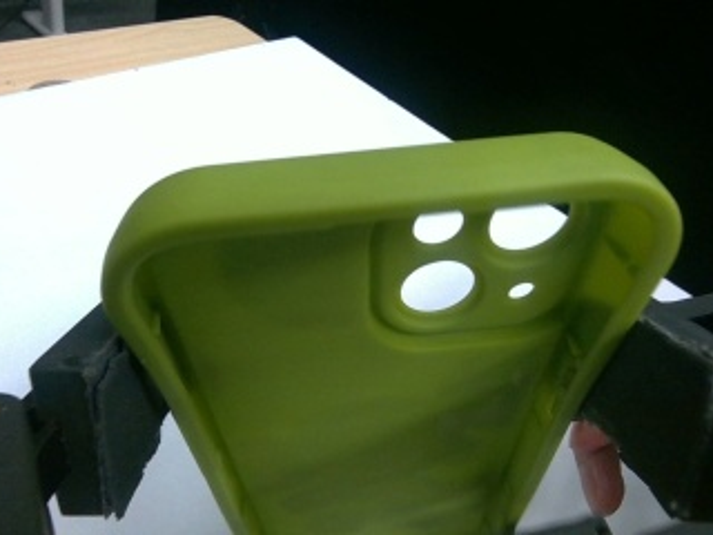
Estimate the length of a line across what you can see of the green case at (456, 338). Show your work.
Real size ≈ 7.4 cm
Opposite edges: (148, 369), (631, 322)
Size in the image = √((631 − 148)² + (369 − 322)²) = 485 px
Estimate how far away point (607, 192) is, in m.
0.061
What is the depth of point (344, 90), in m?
0.450
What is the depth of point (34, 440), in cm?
6.4
